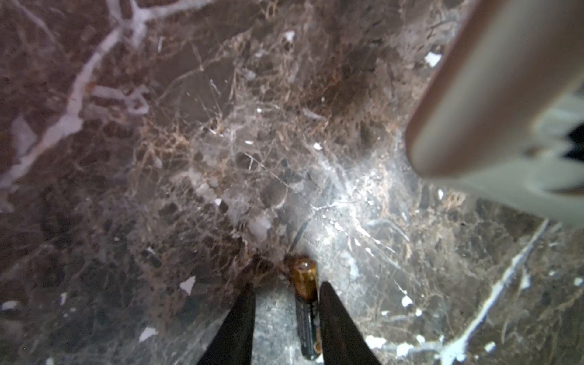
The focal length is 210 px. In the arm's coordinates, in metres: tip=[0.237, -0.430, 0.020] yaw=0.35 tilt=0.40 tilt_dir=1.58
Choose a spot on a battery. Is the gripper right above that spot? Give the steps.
Battery: pixel (305, 274)
Going straight down, the gripper lands at: (282, 287)
Error right in the image ≈ 0.010 m
Error up in the image ≈ 0.009 m
Image right, in the arm's axes = (cos(yaw), sin(yaw)) = (cos(0.35), sin(0.35)) = (0.939, 0.343)
Image up, in the arm's axes = (-sin(yaw), cos(yaw)) = (-0.343, 0.939)
Move = error right × image right + error up × image up = 0.010 × (0.939, 0.343) + 0.009 × (-0.343, 0.939) = (0.006, 0.012) m
New position = tip + move = (0.237, -0.430) + (0.006, 0.012) = (0.243, -0.418) m
Length of the move = √(0.006² + 0.012²) = 0.013 m
Lined up (within 0.02 m)? 0.013 < 0.02, so yes
